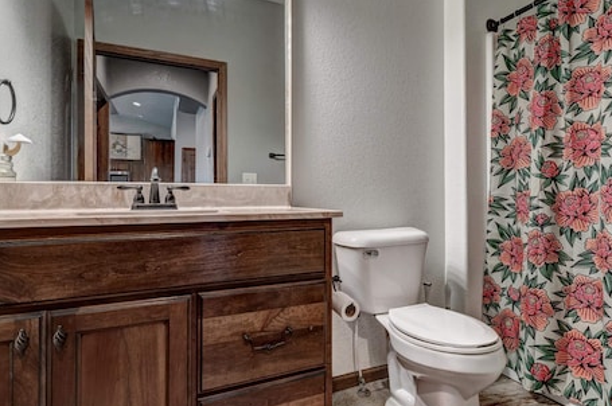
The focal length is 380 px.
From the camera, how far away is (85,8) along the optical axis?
58.2 inches

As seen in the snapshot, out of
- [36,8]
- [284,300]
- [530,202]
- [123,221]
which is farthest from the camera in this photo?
[530,202]

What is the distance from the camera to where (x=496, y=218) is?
196cm

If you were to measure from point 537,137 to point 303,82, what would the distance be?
1142 mm

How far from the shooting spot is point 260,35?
1.71 meters

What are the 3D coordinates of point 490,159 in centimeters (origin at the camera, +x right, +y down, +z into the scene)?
(103, -24, 200)

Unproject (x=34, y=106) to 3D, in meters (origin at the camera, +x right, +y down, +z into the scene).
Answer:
(-0.95, -0.34, 1.43)

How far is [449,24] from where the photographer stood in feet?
6.65

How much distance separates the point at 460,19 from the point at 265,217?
1.63m

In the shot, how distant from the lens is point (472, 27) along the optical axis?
200cm

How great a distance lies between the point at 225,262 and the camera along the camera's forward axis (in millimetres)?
1137

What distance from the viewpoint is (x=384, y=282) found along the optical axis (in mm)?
1678

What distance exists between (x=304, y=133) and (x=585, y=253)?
1.35 meters

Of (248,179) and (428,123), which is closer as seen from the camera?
(248,179)

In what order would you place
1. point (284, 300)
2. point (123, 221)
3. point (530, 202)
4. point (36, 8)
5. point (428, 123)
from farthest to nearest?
1. point (428, 123)
2. point (530, 202)
3. point (36, 8)
4. point (284, 300)
5. point (123, 221)

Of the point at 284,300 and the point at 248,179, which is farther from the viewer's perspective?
the point at 248,179

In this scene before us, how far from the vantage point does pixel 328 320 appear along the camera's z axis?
1277 mm

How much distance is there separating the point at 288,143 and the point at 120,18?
804 millimetres

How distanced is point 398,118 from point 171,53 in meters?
1.13

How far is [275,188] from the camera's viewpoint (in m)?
1.71

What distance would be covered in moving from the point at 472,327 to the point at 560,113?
1078mm

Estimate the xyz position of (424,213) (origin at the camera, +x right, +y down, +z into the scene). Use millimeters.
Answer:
(670, 55, 2057)
